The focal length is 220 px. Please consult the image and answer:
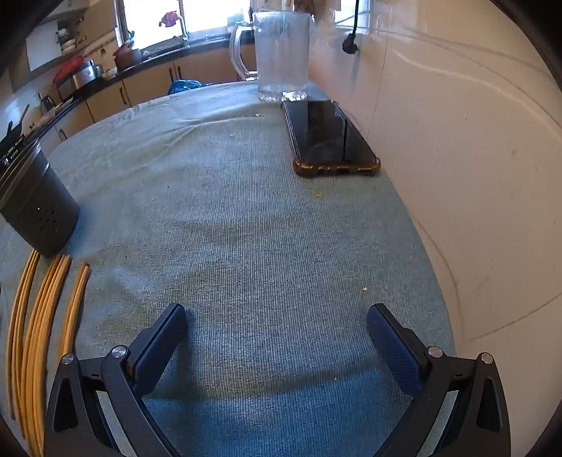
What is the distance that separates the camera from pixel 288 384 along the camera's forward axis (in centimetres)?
8.7

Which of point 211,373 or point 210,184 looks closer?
point 211,373

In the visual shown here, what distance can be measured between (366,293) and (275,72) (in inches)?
11.92

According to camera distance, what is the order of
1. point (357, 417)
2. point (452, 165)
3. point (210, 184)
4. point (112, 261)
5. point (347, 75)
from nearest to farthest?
point (357, 417), point (112, 261), point (210, 184), point (452, 165), point (347, 75)

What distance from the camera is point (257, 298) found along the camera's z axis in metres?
0.11

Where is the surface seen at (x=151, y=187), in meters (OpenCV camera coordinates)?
(-0.112, -0.049, 0.165)

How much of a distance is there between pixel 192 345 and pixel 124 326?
4.8 cm

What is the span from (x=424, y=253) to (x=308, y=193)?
0.10m

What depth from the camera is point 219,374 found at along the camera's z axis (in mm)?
90

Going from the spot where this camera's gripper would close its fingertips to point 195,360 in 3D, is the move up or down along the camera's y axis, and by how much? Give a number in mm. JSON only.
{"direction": "down", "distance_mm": 24}

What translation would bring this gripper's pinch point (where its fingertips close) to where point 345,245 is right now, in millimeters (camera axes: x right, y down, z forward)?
(42, -35, 1)

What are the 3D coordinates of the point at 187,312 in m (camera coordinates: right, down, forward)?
(-0.049, 0.038, 0.108)

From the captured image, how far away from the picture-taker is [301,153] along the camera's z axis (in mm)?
173

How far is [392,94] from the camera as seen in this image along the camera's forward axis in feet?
0.92

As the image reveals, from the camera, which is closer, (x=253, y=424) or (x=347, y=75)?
(x=253, y=424)

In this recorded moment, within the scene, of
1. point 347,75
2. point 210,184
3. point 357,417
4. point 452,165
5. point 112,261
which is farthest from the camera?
point 347,75

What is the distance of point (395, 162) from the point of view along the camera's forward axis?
1.100 ft

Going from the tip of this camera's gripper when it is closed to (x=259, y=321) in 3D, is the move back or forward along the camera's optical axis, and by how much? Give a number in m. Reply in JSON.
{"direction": "back", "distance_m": 0.024}

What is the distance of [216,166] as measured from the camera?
0.18 meters

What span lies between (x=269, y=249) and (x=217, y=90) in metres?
0.35

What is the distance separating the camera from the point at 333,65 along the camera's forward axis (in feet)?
1.57

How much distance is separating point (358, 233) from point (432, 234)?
0.22 m

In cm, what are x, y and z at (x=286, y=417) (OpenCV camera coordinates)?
(0.4, 8.3, 7.8)

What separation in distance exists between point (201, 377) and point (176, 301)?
45 mm

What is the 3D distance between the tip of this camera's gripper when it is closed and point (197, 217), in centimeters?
8.0

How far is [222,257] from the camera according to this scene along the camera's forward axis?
4.98 inches

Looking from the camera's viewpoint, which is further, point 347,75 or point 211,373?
point 347,75
